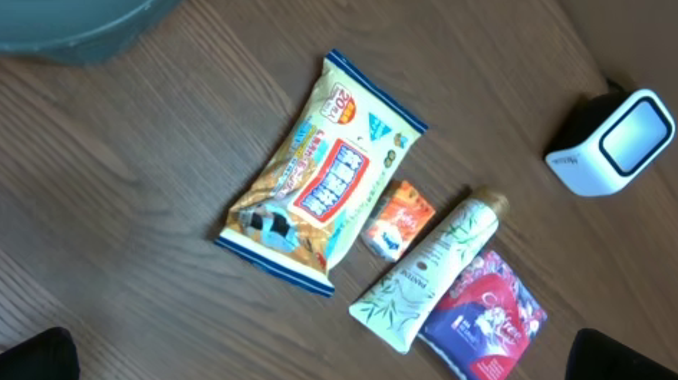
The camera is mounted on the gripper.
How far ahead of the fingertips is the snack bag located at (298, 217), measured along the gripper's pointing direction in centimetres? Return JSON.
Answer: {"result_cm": 33.7}
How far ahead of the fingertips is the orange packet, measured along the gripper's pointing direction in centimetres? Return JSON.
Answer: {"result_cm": 36.2}
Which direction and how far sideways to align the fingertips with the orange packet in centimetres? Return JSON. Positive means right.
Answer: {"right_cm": 9.1}
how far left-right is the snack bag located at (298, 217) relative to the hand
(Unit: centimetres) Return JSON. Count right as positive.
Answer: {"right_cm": -1.6}
